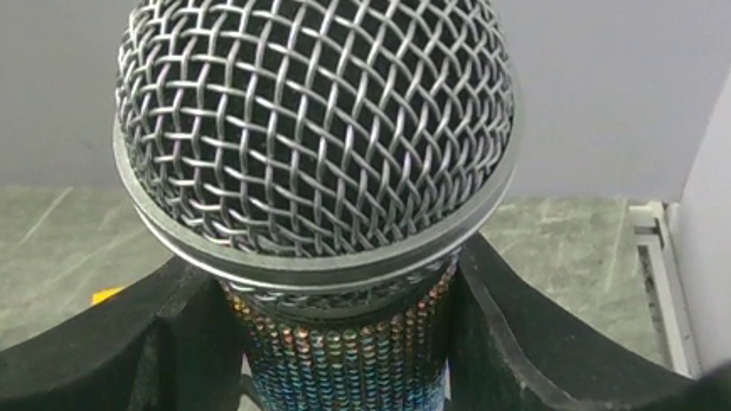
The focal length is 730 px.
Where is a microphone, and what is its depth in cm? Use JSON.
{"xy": [317, 128], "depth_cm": 7.8}
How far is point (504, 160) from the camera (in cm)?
8.9
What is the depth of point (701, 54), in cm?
49.2
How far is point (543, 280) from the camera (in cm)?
55.2
